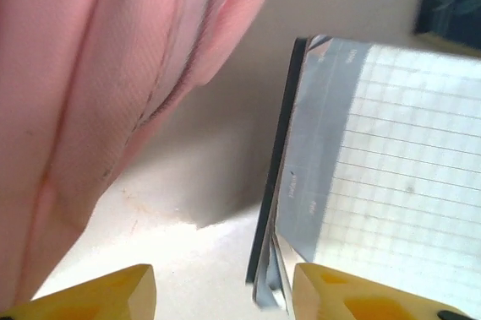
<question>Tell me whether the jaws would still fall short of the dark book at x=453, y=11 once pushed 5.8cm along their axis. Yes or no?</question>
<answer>Yes.</answer>
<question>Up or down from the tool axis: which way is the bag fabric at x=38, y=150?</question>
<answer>Up.</answer>
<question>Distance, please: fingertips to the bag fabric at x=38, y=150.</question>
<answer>7.4cm.</answer>
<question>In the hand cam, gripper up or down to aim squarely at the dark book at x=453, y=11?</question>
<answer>Up.</answer>
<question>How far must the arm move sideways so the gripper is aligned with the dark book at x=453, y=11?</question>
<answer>Right by 12.0cm.</answer>
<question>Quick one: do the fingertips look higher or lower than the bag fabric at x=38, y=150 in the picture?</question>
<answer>Lower.</answer>
